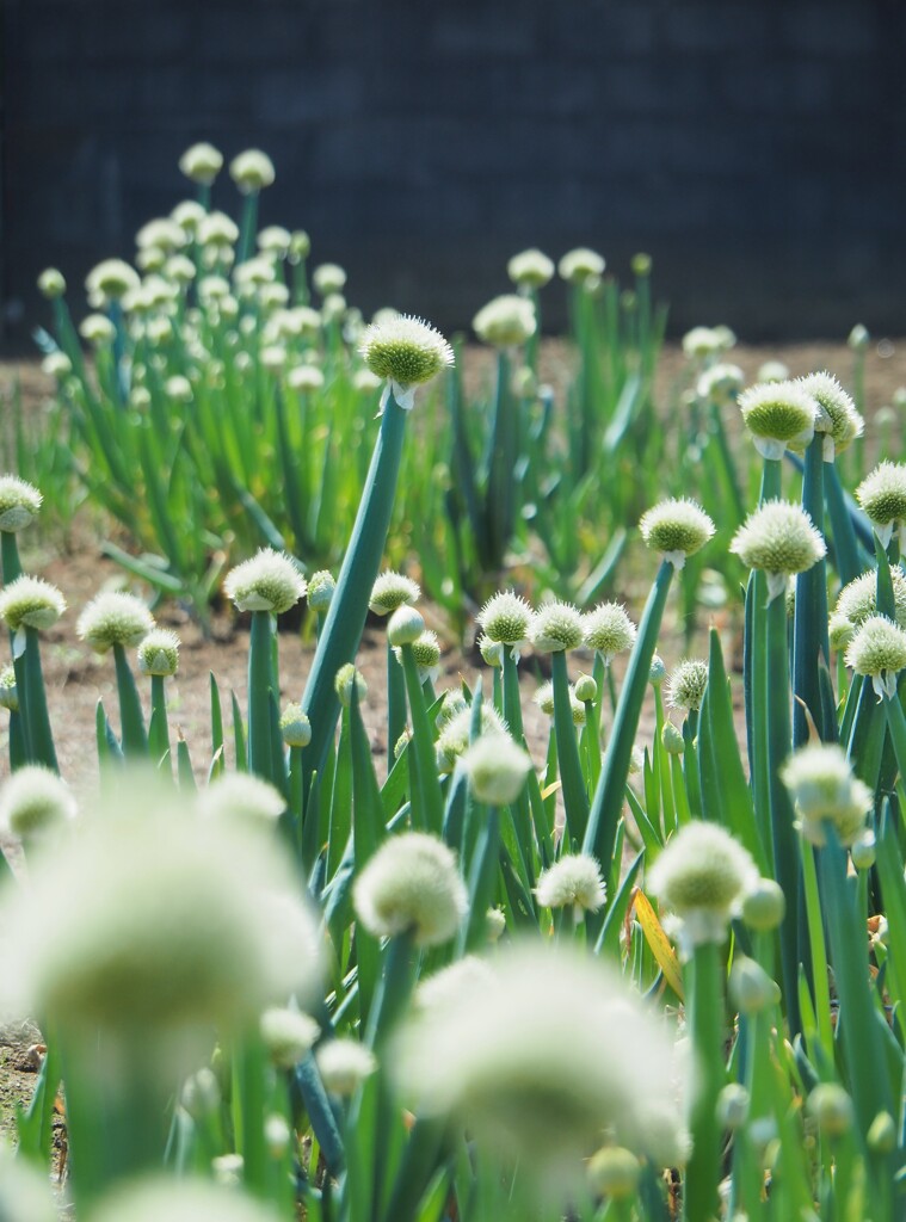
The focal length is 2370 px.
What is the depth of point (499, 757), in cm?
99.8
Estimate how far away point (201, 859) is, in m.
0.719
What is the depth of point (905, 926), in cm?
109.0
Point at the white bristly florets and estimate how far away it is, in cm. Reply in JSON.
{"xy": [702, 881], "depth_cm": 94.4}
